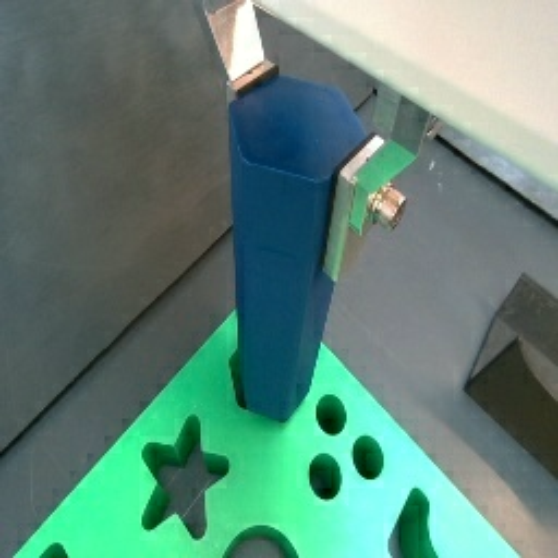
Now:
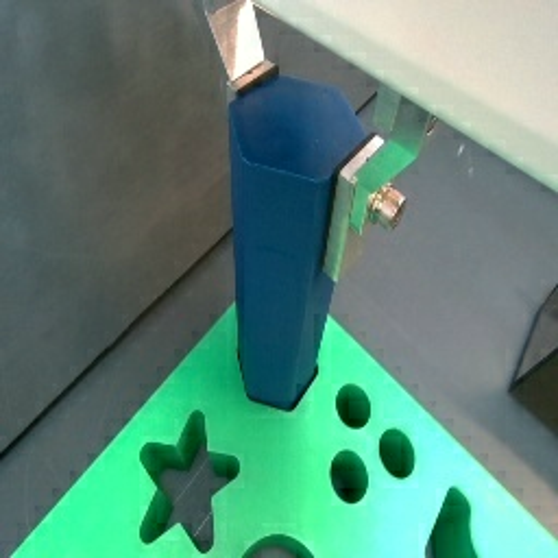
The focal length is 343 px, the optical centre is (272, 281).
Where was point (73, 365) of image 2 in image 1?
[72, 366]
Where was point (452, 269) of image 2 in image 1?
[419, 278]
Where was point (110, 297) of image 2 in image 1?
[106, 304]
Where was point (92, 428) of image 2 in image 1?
[90, 423]
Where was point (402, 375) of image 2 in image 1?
[370, 375]
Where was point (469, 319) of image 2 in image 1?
[433, 324]
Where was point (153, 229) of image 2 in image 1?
[146, 242]
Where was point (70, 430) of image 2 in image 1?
[70, 426]
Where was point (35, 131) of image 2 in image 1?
[39, 155]
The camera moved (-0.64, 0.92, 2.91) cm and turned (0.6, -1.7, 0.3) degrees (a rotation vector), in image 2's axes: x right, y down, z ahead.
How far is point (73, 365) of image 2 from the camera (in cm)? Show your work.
Match in image 1: (72, 366)
Lens distortion: small, but non-square pixels can throw off triangulation
Depth: about 25.1 cm
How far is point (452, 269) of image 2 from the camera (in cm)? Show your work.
Match in image 1: (419, 278)
Lens distortion: small
Corrected for the turn = (419, 278) rotated by (-0.6, 1.7, -0.3) degrees = (431, 281)
Shift in x = 431 - 452 = -21 px
Pixels from centre = 431 - 272 = 159 px
Depth = (focal length * move right - pixels from centre * move ahead) / shift = (343 * (-0.64) - 159 * 2.91) / (-21) = (-219.52 - 462.69) / (-21) = -682.21 / (-21) = 32.5 cm
